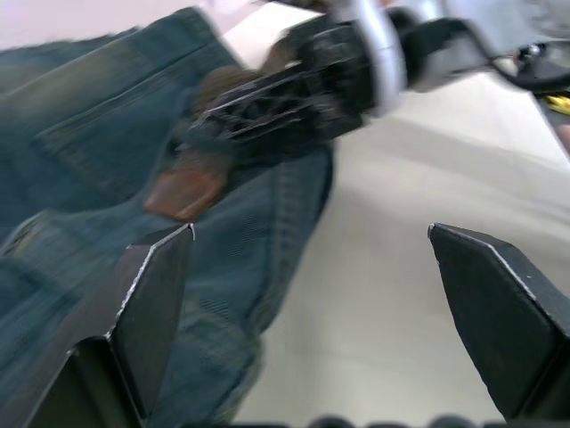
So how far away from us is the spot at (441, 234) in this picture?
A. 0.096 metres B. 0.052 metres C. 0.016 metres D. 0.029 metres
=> A. 0.096 metres
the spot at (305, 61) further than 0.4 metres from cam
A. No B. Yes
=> A. No
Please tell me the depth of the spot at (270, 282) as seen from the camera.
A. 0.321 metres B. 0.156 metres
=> B. 0.156 metres
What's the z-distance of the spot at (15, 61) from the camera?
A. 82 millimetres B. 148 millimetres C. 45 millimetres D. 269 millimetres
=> D. 269 millimetres
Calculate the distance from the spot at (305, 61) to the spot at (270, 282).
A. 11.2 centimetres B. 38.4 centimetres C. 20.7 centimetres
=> A. 11.2 centimetres
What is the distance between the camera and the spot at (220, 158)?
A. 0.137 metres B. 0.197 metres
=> B. 0.197 metres
